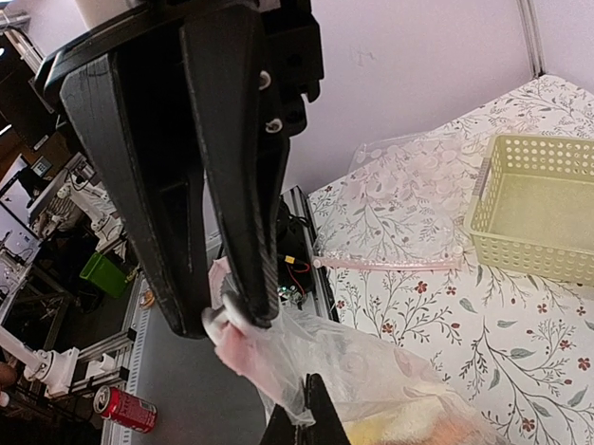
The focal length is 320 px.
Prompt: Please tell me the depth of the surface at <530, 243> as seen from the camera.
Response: ~30.3 centimeters

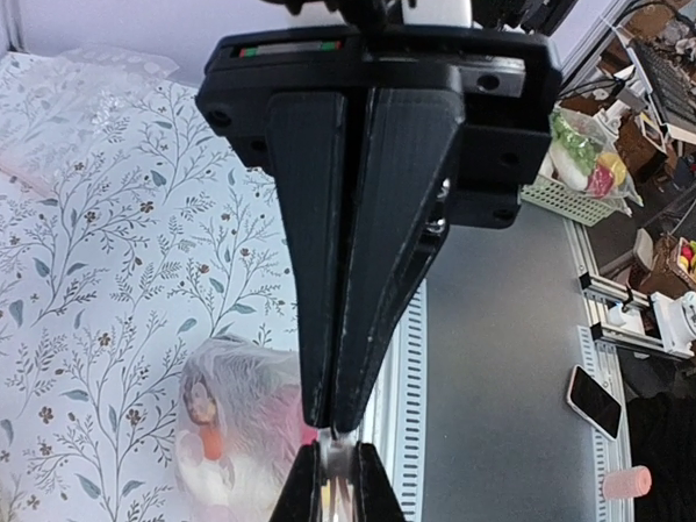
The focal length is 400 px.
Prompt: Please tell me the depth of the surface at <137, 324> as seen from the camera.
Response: ~38.2 centimeters

